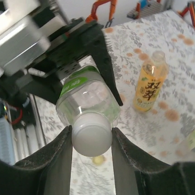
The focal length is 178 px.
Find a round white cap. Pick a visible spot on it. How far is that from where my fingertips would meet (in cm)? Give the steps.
Where the fingertips would meet: pixel (93, 130), depth ≈ 14.9 cm
Round white cap: pixel (90, 134), depth ≈ 13.7 cm
Ahead = object depth - fingertip depth = 13.7 - 14.9 = -1.2 cm
Right of the fingertips ≈ -0.2 cm
Down from the fingertips ≈ 0.1 cm
Total distance = √(ahead² + right² + down²) = √((-1.2)² + (-0.2)² + 0.1²) = 1.2 cm
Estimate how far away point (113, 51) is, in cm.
70.3
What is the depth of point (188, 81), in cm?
60.5
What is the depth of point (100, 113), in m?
0.150
